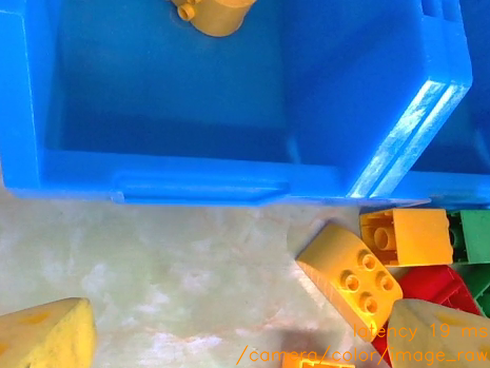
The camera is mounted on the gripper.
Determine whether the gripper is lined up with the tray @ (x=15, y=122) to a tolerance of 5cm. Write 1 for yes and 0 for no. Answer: 0
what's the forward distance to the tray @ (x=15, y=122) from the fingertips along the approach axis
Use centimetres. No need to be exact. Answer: 5
